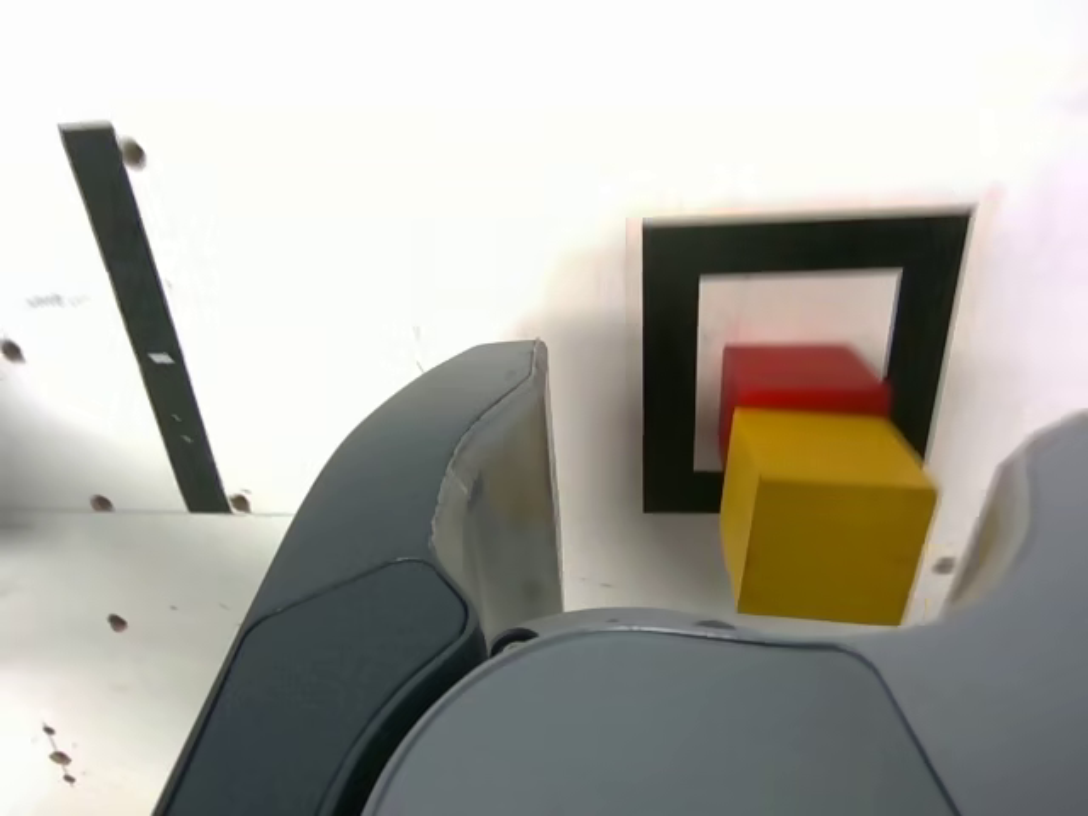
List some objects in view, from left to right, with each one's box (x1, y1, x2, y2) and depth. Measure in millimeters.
1. red cube: [719, 345, 891, 464], 192 mm
2. yellow cube: [721, 408, 937, 626], 155 mm

